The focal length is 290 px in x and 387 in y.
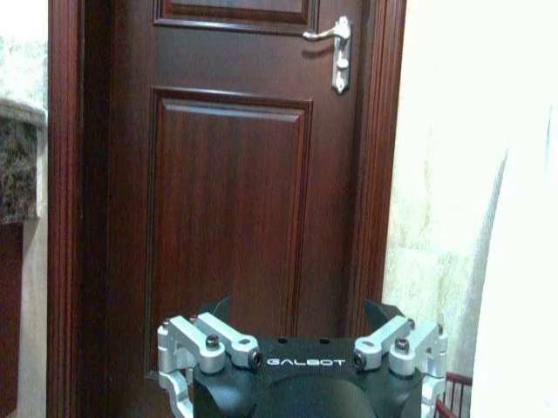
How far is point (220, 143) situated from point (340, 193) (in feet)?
1.087

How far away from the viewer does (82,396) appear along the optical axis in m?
0.726

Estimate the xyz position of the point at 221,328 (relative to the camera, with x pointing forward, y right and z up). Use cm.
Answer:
(14.3, -3.1, -4.4)

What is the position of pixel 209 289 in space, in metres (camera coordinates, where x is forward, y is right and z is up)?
(0.776, -0.199, -0.157)

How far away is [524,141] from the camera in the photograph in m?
0.606

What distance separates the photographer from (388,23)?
610 millimetres

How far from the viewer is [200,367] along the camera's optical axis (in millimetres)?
131

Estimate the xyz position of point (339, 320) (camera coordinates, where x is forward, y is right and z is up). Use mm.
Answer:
(713, 144, -202)

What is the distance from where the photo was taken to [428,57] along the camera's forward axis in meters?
0.621

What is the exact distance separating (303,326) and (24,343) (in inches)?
27.73

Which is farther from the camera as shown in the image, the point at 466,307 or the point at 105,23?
the point at 105,23

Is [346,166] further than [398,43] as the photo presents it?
Yes

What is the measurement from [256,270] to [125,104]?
1.590ft

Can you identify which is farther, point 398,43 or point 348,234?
point 348,234

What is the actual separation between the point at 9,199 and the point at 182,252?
1.211 ft

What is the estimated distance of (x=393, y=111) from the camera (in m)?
0.612

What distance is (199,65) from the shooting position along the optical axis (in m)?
0.742

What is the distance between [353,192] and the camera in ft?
2.254

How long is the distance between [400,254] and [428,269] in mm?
65

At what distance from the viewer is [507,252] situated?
608 mm

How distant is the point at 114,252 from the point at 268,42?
597mm
